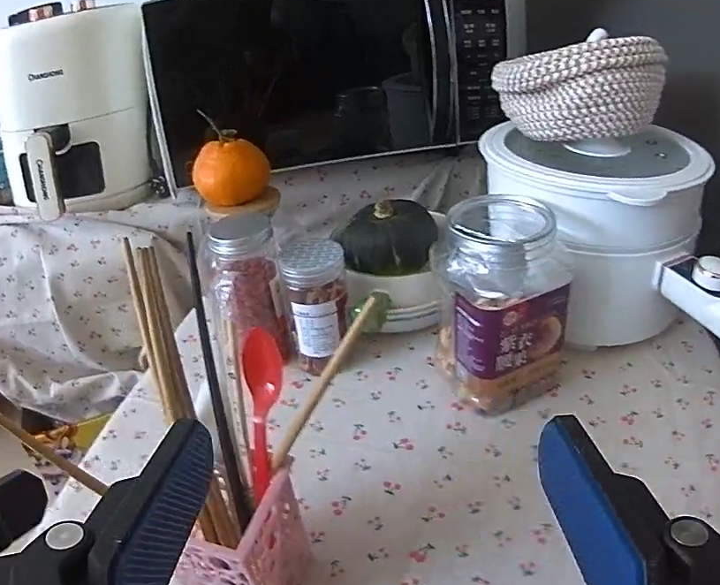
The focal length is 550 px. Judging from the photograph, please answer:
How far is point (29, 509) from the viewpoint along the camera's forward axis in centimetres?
13.2

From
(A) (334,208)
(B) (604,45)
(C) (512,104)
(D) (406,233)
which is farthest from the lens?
(A) (334,208)

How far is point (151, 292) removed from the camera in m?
0.289

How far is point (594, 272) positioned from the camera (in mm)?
440

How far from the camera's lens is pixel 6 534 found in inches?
4.58

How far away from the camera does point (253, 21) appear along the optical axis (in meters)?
0.564

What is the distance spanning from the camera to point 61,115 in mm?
614

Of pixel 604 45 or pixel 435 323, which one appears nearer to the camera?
pixel 604 45

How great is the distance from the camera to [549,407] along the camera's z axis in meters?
0.447

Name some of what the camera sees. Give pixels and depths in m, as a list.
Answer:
- holder (254, 555): 0.270 m

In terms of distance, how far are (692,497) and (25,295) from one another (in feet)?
2.649

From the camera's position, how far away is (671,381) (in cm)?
44.5

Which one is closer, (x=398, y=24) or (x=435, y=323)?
(x=435, y=323)

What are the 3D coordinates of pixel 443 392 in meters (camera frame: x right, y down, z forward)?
(0.074, 0.090, 0.479)

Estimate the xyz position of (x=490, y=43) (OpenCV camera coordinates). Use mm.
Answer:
(163, -312, 619)

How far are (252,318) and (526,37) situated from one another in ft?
2.510

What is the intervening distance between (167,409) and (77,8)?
619 millimetres

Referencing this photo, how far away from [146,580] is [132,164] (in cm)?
71.7
